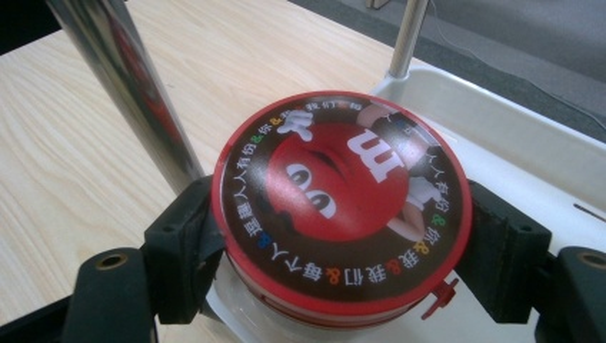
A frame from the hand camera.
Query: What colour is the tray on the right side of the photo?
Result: The tray is white.
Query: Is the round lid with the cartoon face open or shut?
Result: The lid is shut.
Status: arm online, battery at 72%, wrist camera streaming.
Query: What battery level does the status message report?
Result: 72%
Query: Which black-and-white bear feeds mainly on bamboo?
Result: The giant panda
Query: What's the camera's distance to the round red printed tin @ 342,207 (centimeters)?
Result: Around 7.6 centimeters.
Query: How far into the scene is the surface at 422,102, counting from the camera (centimeters)?
Result: Roughly 23.9 centimeters from the viewpoint.
Query: Is the surface at 290,93 in front of the surface at 312,169, as seen from the camera?
Result: No
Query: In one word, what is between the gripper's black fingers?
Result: Tin
